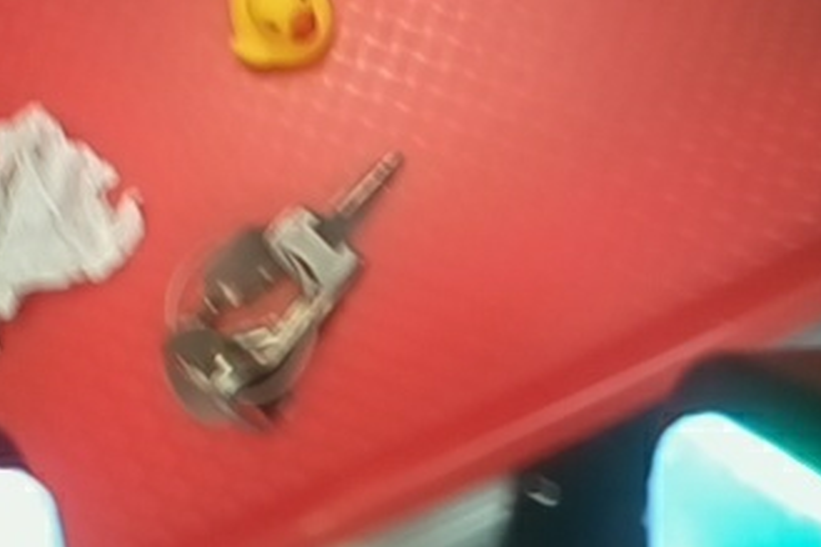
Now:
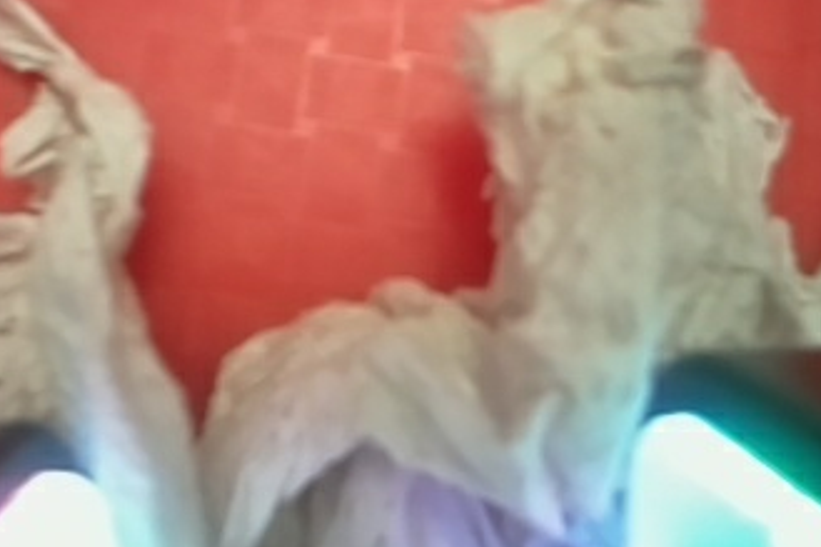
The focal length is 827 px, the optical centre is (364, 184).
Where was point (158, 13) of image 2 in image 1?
out of view
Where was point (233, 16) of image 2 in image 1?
out of view
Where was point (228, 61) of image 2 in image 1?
out of view
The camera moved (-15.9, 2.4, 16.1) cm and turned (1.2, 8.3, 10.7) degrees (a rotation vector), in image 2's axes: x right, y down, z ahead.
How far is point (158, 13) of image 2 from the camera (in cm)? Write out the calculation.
Same point in image 1: out of view, so can't triangulate
Estimated depth ≈ 8.3 cm
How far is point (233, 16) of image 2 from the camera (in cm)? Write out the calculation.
Same point in image 1: out of view, so can't triangulate
Estimated depth ≈ 8.3 cm
